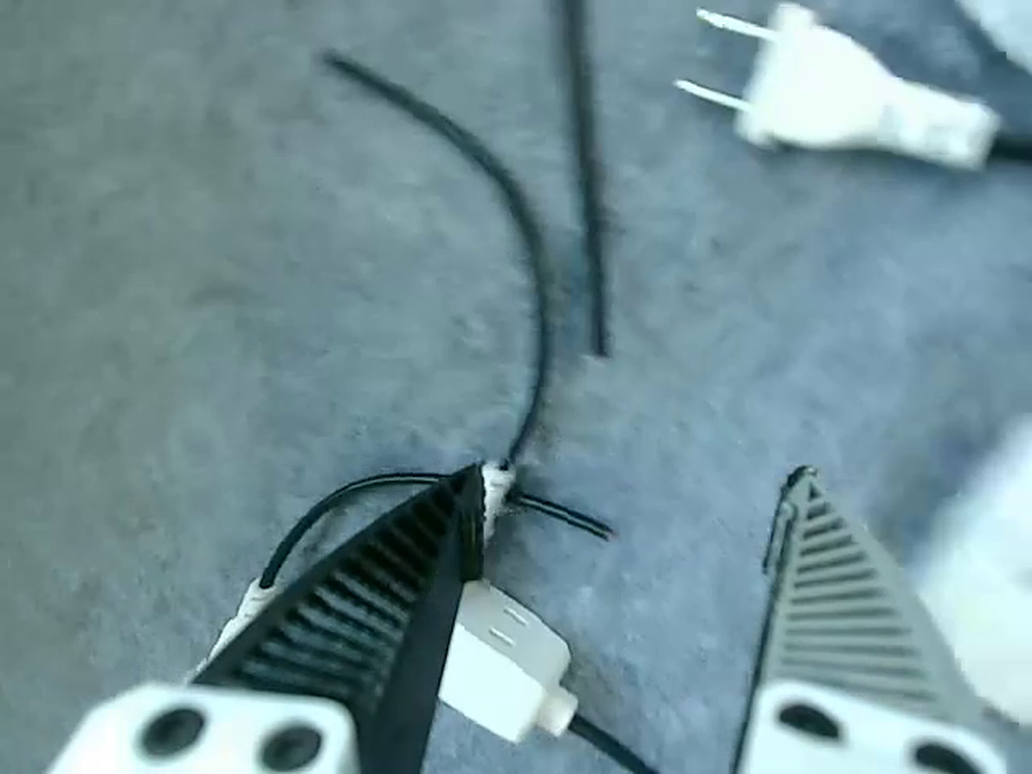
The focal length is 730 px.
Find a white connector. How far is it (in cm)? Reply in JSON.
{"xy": [507, 661], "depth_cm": 18.2}
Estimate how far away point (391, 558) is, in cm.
10.5
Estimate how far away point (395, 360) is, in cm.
20.1
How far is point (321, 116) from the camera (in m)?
0.190
